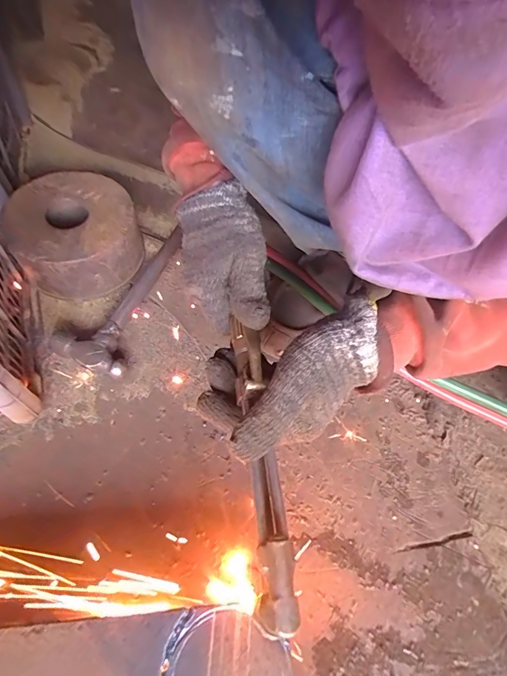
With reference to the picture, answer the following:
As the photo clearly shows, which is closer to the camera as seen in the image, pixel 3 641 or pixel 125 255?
pixel 3 641

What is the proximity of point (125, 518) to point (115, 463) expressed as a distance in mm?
59

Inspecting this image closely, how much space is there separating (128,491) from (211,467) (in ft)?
0.30

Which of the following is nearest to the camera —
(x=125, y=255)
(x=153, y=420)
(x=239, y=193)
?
(x=239, y=193)

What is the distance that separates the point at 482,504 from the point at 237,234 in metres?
0.41

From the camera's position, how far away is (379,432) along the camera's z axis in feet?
1.48

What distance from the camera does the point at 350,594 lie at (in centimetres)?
36.0

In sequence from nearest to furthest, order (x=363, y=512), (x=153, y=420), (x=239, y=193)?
(x=239, y=193)
(x=363, y=512)
(x=153, y=420)

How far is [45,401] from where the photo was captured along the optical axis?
438mm

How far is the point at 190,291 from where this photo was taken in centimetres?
34.8

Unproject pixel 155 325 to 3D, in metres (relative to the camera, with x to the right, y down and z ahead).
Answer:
(-0.133, -0.016, 0.516)

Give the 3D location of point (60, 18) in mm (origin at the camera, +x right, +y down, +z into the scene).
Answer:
(-417, -688, 844)

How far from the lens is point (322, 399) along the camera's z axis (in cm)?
27.2

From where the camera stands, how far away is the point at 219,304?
342mm

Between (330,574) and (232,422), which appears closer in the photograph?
(232,422)

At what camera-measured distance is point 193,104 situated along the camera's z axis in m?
0.21

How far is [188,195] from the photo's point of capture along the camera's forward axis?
1.137ft

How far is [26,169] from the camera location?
637mm

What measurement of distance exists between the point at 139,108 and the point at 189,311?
0.45 m

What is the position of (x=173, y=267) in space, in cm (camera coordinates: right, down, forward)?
(-11.7, -10.1, 55.5)

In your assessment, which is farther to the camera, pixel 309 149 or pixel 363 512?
pixel 363 512

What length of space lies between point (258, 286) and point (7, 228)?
13.86 inches

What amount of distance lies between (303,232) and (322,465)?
254 mm
